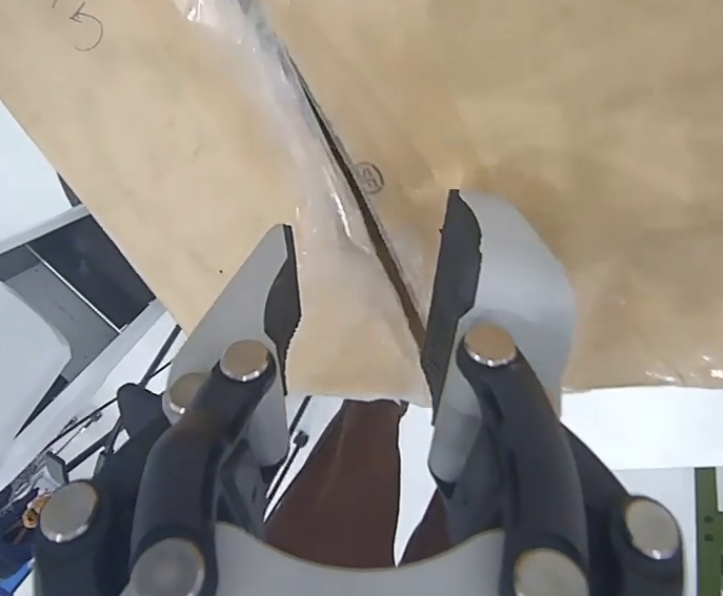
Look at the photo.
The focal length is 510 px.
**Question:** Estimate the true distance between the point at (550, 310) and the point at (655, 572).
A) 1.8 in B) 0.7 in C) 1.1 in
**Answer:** A

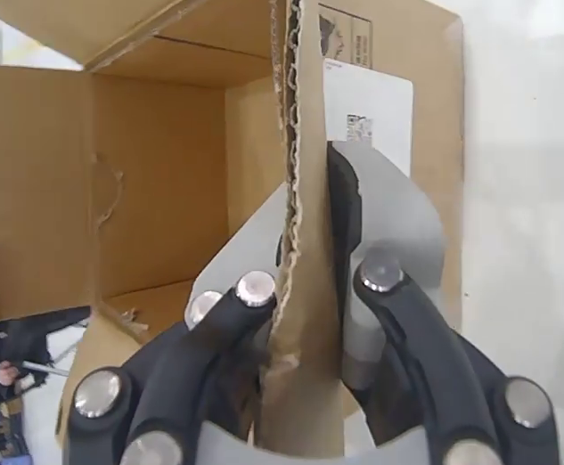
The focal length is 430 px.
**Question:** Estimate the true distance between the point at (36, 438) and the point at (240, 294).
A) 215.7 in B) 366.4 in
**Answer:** A

